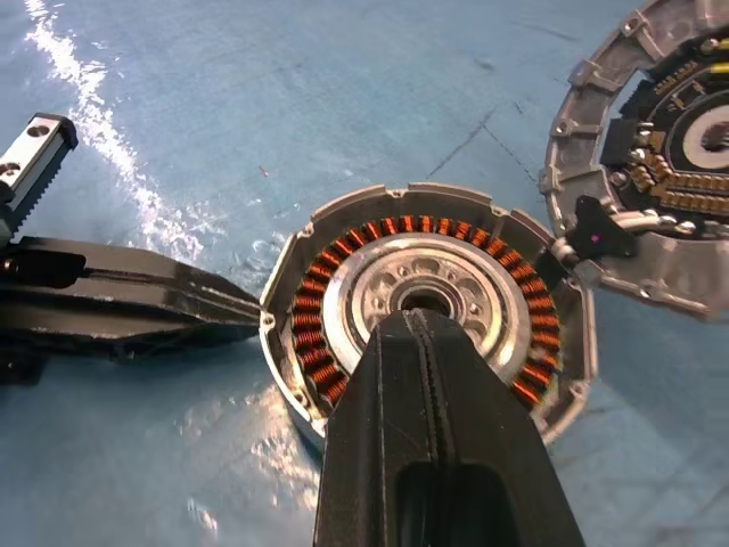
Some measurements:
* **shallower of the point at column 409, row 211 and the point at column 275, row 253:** The point at column 409, row 211
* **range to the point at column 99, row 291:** 0.132 m
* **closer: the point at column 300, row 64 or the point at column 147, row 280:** The point at column 147, row 280
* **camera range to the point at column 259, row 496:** 0.132 m
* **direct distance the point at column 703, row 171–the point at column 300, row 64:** 0.215 m
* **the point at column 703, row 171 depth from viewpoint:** 0.112 m
